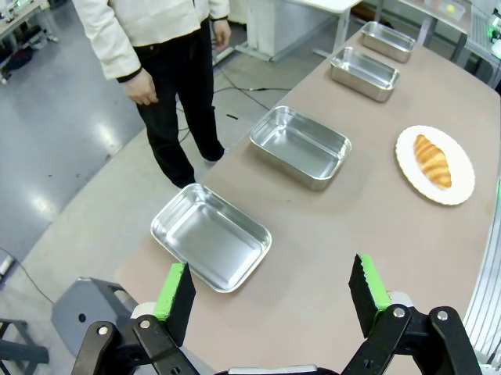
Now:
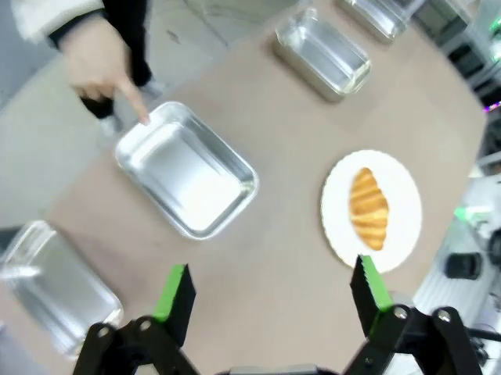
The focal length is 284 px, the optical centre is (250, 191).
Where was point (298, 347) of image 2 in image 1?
[416, 271]
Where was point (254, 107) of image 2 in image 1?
[332, 112]
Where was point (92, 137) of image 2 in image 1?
hidden
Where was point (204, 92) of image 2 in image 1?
[295, 108]
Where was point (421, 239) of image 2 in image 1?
[479, 181]
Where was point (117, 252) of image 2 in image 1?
[256, 212]
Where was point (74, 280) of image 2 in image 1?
[219, 239]
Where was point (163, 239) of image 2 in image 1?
[292, 197]
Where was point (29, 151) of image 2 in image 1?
[115, 224]
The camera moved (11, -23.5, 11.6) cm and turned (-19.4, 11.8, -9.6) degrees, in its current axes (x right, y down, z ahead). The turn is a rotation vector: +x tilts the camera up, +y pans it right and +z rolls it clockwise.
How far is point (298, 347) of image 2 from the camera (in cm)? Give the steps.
Same point in image 1: (416, 271)
Lens distortion: too large to triangulate
Estimated depth ~ 41.6 cm
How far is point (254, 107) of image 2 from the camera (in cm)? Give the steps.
Same point in image 1: (332, 112)
Lens distortion: small
With the camera's turn undone = (332, 112) rotated by (19.4, -11.8, 9.6) degrees = (301, 12)
Disparity in y = 12 - 107 = -95 px
Pixels from centre = 12 - 191 = -179 px
Depth = (focal length * move down - pixels from centre * move ahead) / disparity = (284 * (-23.5) - (-179) * 11.6) / (-95) = (-6674 - (-2076.4)) / (-95) = -4597.6 / (-95) = 48.4 cm
